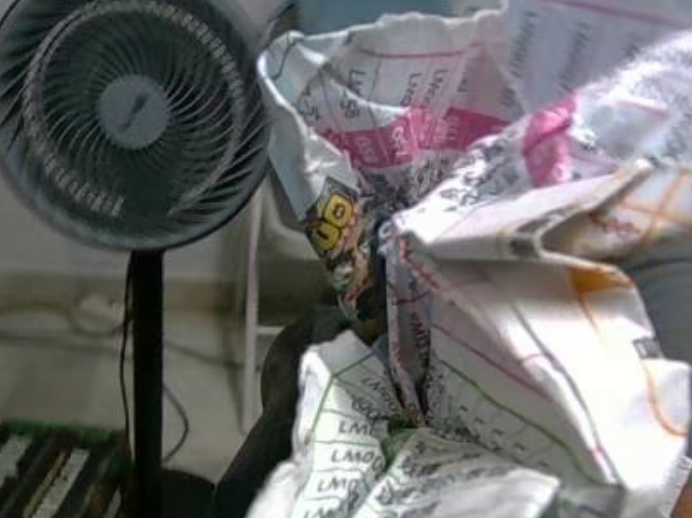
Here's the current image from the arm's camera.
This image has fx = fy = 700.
What distance is the spot at pixel x=97, y=493 from the camera at?
[a] 892 mm [b] 1506 mm
Answer:
[a] 892 mm
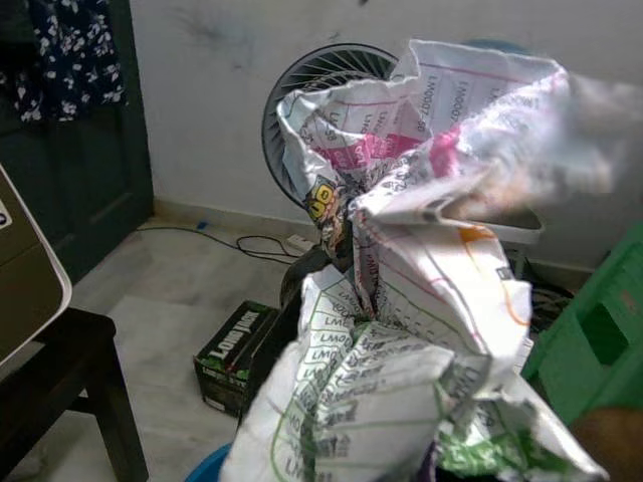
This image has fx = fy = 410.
What distance is the spot at pixel x=599, y=376 from the camera at?
[a] 1777 mm [b] 836 mm [c] 3776 mm
Answer:
[b] 836 mm
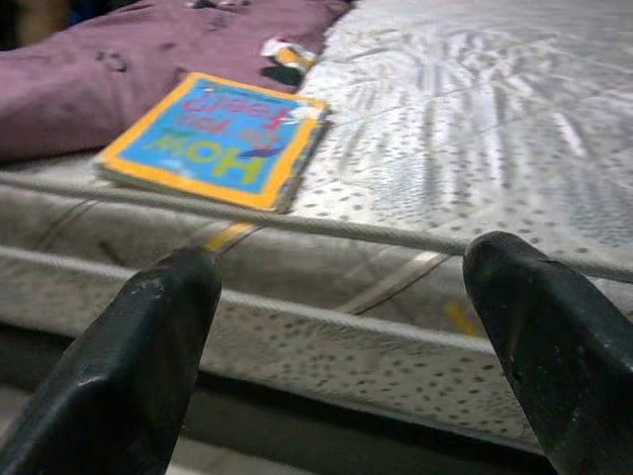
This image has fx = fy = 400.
What distance is the spot at pixel x=583, y=370 from the camera at?
[a] 29 mm [b] 61 mm
Answer:
[b] 61 mm
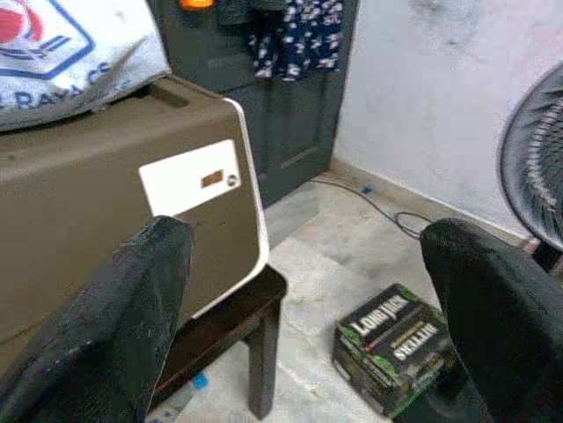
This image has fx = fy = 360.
What distance is the spot at pixel x=308, y=267 from the camera at?
[a] 1134 mm [b] 3018 mm [c] 1850 mm [d] 4923 mm
Answer:
[a] 1134 mm
